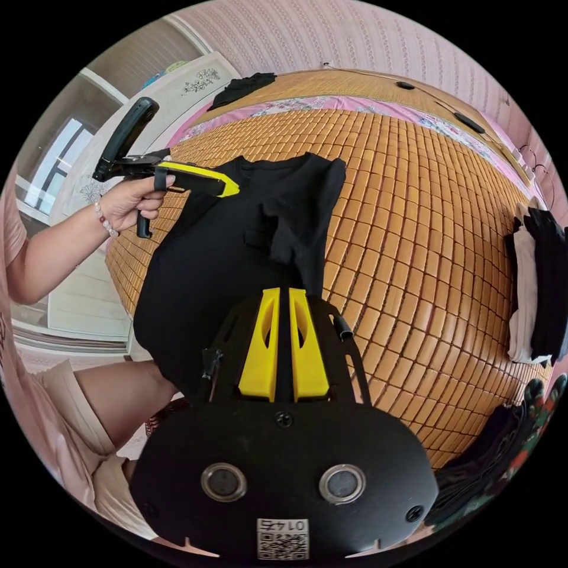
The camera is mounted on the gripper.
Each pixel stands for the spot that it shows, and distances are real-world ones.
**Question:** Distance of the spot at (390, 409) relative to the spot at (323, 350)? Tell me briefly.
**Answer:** Straight line: 20.8 centimeters.

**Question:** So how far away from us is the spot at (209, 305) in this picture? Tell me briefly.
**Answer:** Roughly 28.8 centimeters from the viewpoint.

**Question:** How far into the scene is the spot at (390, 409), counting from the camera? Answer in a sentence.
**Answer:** I'd estimate 16.6 centimeters.

